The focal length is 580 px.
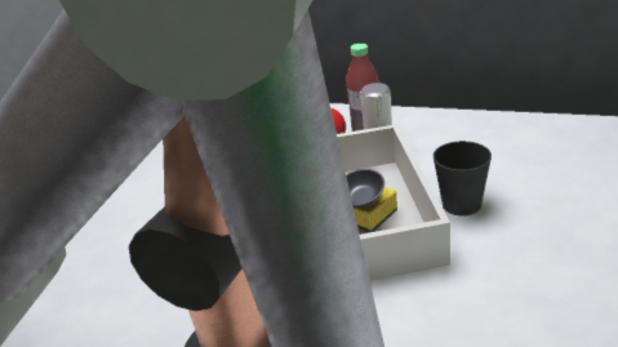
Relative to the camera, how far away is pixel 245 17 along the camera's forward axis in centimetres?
24.0

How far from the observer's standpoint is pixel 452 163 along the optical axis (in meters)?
0.92

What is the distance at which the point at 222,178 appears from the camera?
31.3 centimetres

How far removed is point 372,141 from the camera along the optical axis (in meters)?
1.02

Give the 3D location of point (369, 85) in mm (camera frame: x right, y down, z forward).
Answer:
(110, -157, 1032)

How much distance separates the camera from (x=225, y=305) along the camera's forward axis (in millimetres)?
610

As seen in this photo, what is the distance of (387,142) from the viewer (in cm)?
102.7

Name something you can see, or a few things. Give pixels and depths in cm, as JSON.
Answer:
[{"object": "cup", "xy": [462, 183], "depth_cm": 85.1}]

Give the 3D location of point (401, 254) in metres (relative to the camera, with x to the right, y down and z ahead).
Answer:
(0.128, 0.111, 0.784)

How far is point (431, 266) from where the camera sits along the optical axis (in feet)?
2.63

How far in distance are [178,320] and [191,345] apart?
0.312 ft

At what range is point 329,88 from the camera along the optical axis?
1.46 metres
